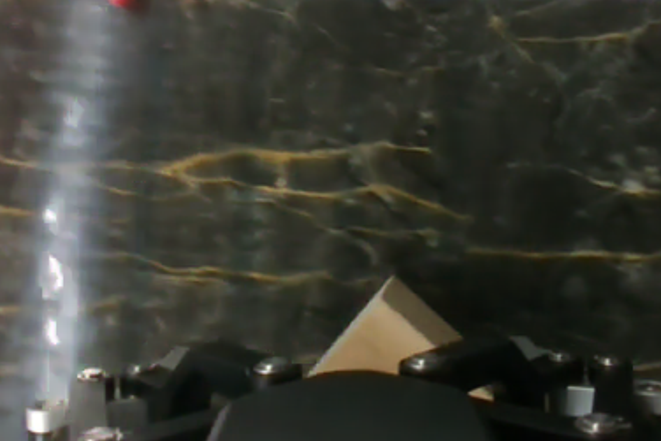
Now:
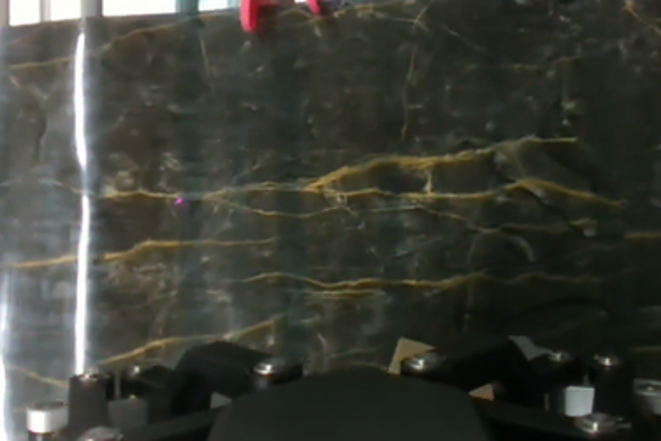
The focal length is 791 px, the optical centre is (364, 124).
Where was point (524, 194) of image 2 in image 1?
[373, 198]
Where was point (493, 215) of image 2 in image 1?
[341, 216]
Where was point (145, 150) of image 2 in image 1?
[5, 115]
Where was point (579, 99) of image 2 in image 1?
[436, 109]
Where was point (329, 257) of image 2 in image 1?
[176, 241]
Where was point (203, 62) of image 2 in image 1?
[71, 33]
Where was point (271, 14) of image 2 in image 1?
out of view
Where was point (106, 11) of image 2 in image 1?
out of view
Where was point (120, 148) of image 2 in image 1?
out of view
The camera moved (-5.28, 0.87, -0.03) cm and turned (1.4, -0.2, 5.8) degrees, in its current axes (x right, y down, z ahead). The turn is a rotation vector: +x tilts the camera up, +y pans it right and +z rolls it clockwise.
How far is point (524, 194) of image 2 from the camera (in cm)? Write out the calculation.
Same point in image 1: (373, 198)
Lens distortion: small
With the camera's turn undone = (373, 198) rotated by (-1.4, 0.2, -5.8) degrees = (384, 216)
Disparity in x = 384 − 524 = -140 px
Pixels from centre = 384 − 364 = 20 px
Depth = (focal length × move right − pixels from centre × move ahead) / disparity = (791 × (-5.28) − 20 × (-0.03)) / (-140) = (-4176.48 − (-0.6)) / (-140) = -4175.88 / (-140) = 29.8 cm
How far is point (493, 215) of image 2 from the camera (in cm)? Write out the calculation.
Same point in image 1: (341, 216)
Lens distortion: small
With the camera's turn undone = (341, 216) rotated by (-1.4, 0.2, -5.8) degrees = (354, 237)
Disparity in x = 354 − 493 = -139 px
Pixels from centre = 354 − 364 = -10 px
Depth = (focal length × move right − pixels from centre × move ahead) / disparity = (791 × (-5.28) − (-10) × (-0.03)) / (-139) = (-4176.48 − 0.3) / (-139) = -4176.78 / (-139) = 30.0 cm
